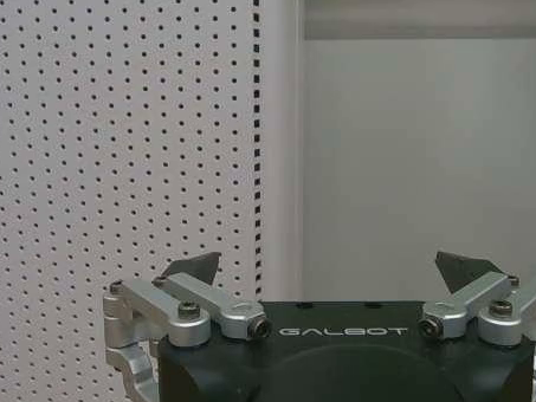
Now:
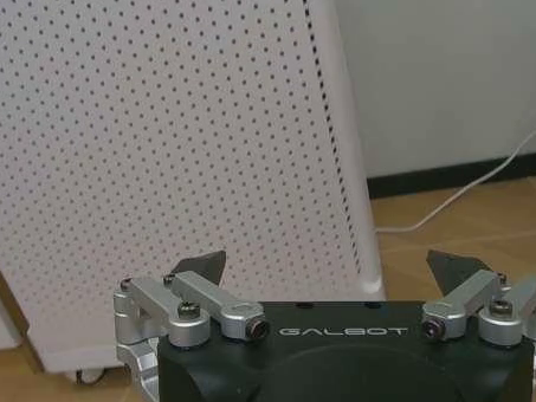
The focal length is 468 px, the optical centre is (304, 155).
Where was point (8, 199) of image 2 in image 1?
out of view
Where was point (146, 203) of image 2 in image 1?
[14, 342]
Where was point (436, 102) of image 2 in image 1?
[395, 261]
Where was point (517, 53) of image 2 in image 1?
[487, 229]
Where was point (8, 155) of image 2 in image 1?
out of view
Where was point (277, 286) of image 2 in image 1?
out of view
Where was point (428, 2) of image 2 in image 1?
[404, 158]
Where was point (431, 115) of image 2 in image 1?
[388, 274]
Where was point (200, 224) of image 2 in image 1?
[75, 382]
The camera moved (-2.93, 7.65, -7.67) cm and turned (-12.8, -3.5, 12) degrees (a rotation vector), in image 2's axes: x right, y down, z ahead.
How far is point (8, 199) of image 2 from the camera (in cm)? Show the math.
Match in image 1: out of view, so can't triangulate
Depth by eye ≈ 64.7 cm
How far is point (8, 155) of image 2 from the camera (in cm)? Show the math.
Match in image 1: out of view, so can't triangulate
Depth by eye ≈ 62.2 cm
